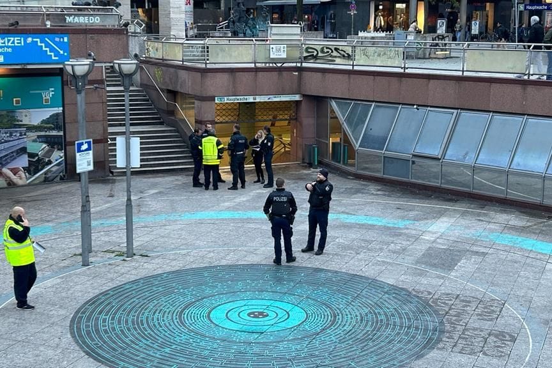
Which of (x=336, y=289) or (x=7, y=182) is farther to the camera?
(x=7, y=182)

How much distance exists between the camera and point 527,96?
2042cm

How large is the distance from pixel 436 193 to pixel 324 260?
7.57 metres

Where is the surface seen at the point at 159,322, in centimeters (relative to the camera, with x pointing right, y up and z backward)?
(-187, -222, -1241)

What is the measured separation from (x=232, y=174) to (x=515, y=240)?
8.58 metres

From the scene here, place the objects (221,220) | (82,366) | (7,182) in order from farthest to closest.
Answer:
(7,182), (221,220), (82,366)

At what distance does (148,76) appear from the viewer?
2941 centimetres

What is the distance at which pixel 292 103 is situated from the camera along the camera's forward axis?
26.8 meters

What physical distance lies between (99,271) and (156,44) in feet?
50.3

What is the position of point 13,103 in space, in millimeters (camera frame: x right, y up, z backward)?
(-7698, 2366, -22656)

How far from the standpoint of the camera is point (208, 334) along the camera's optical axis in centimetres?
1194

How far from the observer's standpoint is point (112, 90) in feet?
96.0

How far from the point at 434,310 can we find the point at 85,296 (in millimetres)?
5998

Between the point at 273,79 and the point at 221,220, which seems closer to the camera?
the point at 221,220

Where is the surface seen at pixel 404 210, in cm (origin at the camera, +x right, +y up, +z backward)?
(336, -69, -2019)

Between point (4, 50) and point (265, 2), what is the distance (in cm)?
4088

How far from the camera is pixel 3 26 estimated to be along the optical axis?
2086cm

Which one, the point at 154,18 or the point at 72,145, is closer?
the point at 72,145

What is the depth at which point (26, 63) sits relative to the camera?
67.7 feet

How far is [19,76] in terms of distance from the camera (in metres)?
22.7

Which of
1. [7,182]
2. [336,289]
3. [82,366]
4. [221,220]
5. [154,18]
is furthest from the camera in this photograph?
[154,18]

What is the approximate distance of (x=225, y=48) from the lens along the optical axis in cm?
2516

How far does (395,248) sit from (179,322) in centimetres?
591
